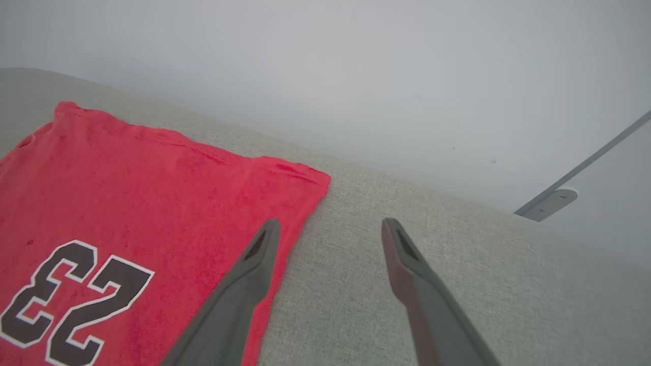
- 3D distance between point x=138, y=147 and point x=601, y=49: 54.5 cm
- point-to-point distance point x=482, y=236–point x=217, y=61: 46.1 cm
- point x=217, y=61 depth: 41.7 cm
- point x=165, y=118 camera range: 33.7 cm
- point x=138, y=147 z distance from camera: 29.6 cm
- point x=309, y=238 depth from viewpoint: 24.4 cm
- depth at point x=94, y=109: 33.7 cm
- depth reading for point x=601, y=49: 26.3 cm
